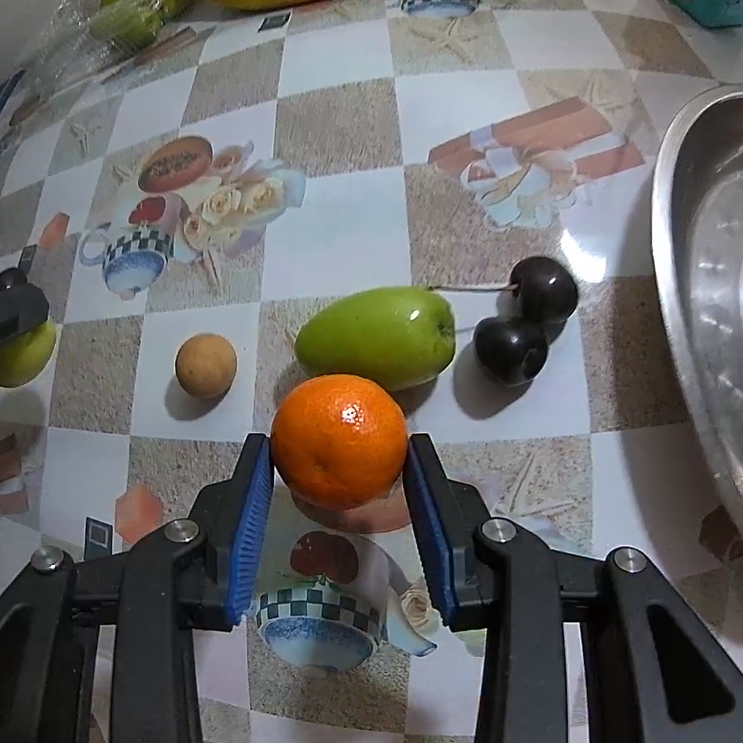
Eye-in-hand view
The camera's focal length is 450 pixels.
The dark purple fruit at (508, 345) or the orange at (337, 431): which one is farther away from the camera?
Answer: the dark purple fruit
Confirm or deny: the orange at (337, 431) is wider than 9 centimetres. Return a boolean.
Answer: false
